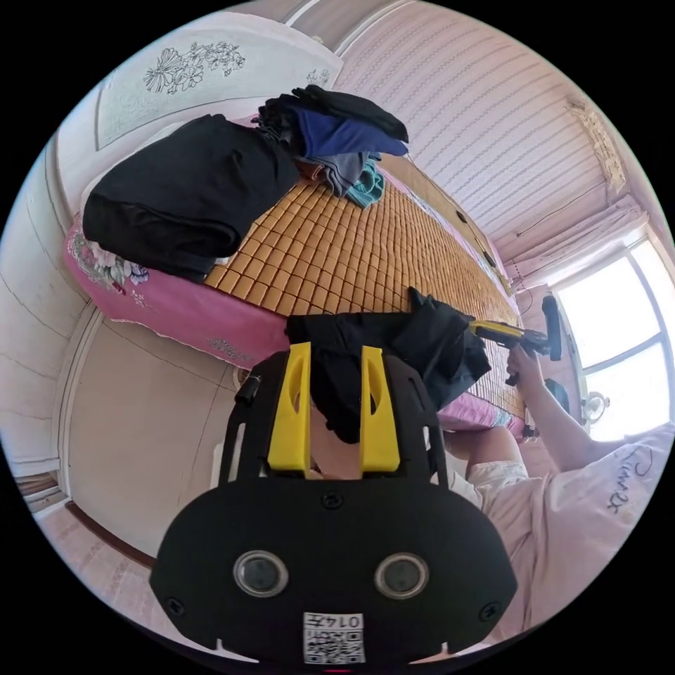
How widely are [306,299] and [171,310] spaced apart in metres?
0.228

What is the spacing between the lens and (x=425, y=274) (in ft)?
1.743

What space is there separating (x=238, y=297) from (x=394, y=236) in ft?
1.553

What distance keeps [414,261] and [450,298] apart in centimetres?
17.4

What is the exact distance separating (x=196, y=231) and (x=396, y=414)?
0.731 feet

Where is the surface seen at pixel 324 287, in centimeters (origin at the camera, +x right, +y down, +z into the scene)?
(-2.6, -10.0, 33.8)

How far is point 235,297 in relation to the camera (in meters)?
0.263

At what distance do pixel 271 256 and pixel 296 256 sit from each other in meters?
0.045

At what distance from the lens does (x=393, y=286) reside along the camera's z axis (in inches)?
17.05

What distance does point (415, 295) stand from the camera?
439 millimetres

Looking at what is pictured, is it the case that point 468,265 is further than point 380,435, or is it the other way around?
point 468,265

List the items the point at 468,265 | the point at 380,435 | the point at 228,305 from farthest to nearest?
the point at 468,265, the point at 228,305, the point at 380,435

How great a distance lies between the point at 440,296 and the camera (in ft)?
1.765

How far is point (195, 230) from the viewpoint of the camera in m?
0.142

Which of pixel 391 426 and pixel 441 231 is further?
pixel 441 231

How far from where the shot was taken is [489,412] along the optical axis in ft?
1.746

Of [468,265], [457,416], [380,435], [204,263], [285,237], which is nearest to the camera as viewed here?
[380,435]

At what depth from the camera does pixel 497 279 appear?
109.3 centimetres

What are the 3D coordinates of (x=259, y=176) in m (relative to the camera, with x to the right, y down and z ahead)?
(-0.116, -0.245, 0.212)

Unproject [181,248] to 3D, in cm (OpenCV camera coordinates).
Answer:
(-16.0, -9.7, 14.8)

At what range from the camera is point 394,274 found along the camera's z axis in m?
0.449

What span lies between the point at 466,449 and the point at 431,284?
675 millimetres

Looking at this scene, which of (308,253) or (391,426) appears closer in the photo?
(391,426)
